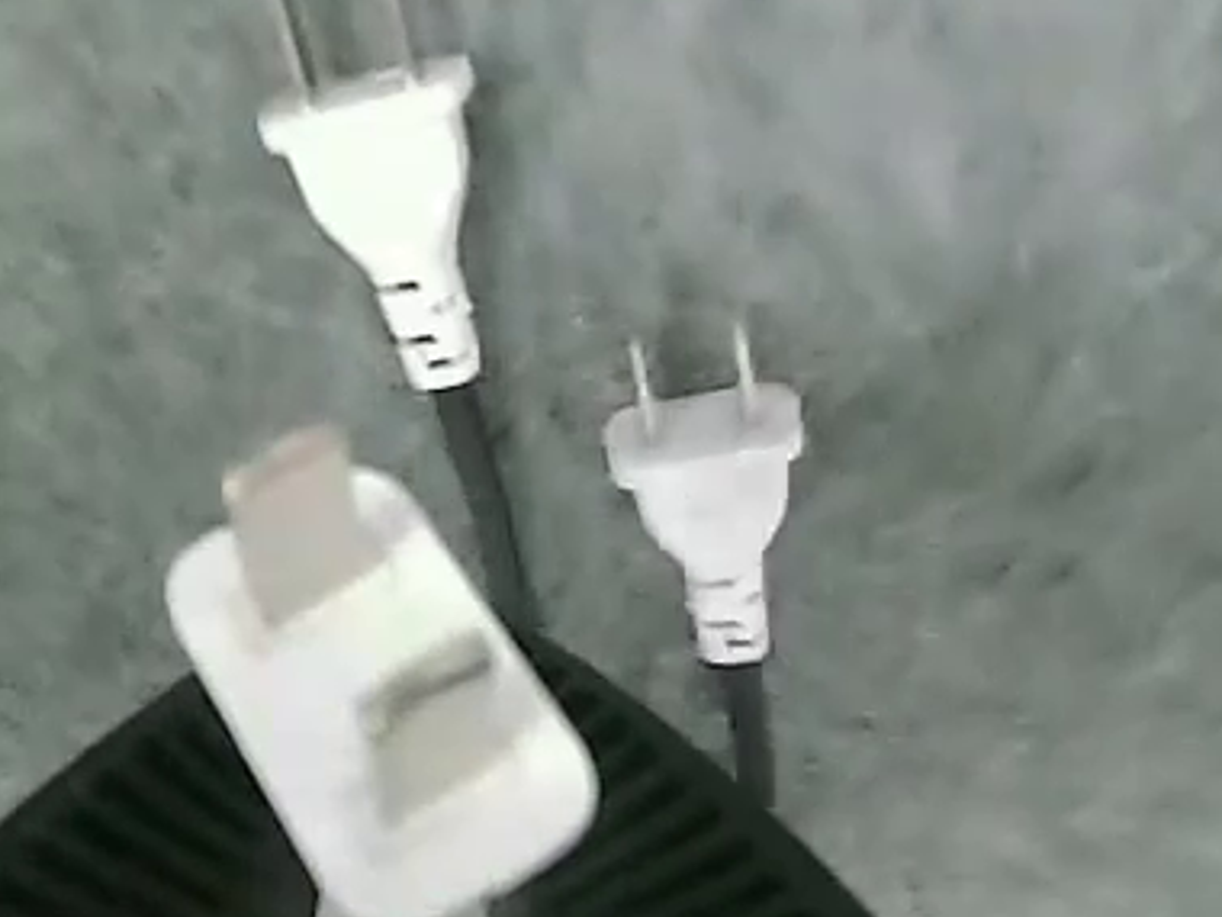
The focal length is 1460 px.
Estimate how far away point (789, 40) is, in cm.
17.6
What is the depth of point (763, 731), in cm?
21.8
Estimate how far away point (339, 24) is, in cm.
17.8
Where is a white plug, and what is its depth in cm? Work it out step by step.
Position in the image: (374, 146)
Edges: (295, 174), (468, 170)
Apparent span = sqrt((468 - 295)^2 + (174 - 170)^2) = 173 px
True span: about 2.1 cm
Depth = focal length * true span / apparent span = 1460 * 2.1 / 173 = 17.7 cm
